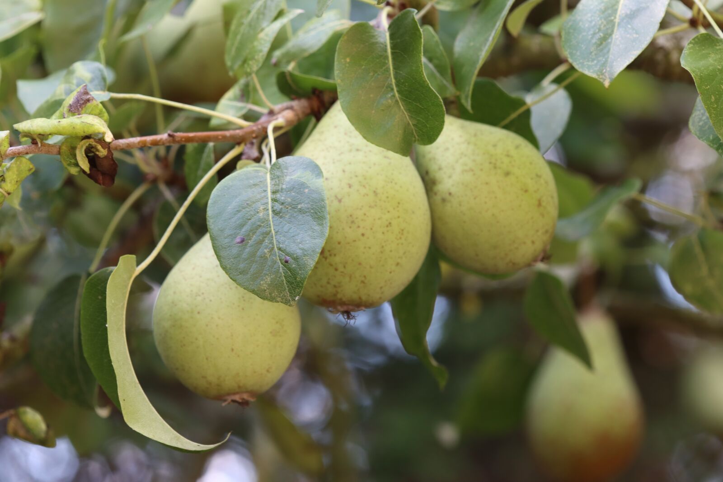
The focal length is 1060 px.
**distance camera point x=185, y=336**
46.9 cm

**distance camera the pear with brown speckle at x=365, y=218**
45.9 cm

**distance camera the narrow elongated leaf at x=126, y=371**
44.5 cm

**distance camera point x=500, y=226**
49.1 cm

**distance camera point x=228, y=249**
43.1 cm

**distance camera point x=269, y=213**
44.2 cm

